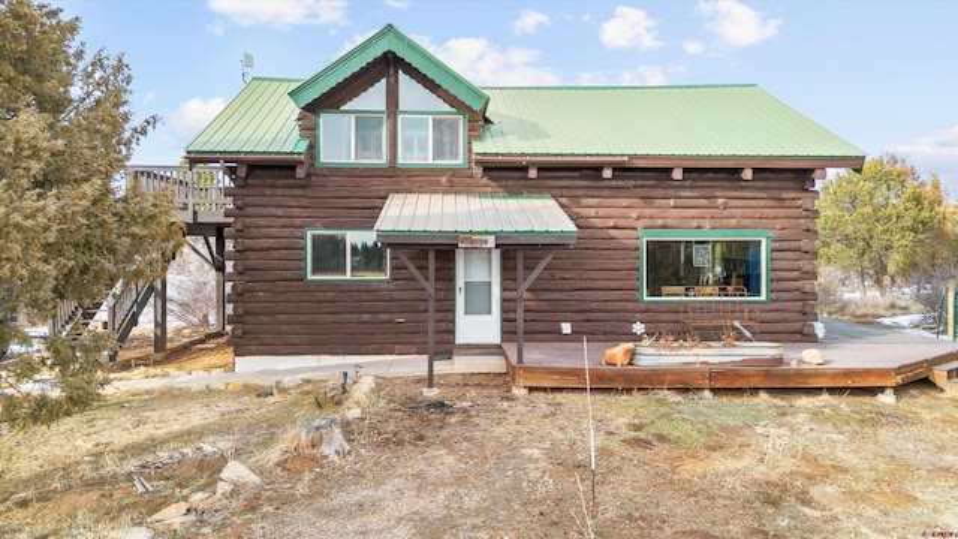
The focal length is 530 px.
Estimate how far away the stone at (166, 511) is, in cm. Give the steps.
Edge pixels: (147, 519), (190, 506)
Physical size ≈ 40.8 cm
Size in the image = √((190 − 147)² + (519 − 506)²) = 45 px
Depth = focal length × physical size / size in the image = 530 × 40.8 / 45 = 480.5 cm
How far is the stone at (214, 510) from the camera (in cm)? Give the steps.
Edge pixels: (195, 508), (229, 508)
Physical size ≈ 31.5 cm
Size in the image = 229 − 195 = 34 px
Depth = focal length × physical size / size in the image = 530 × 31.5 / 34 = 491.0 cm
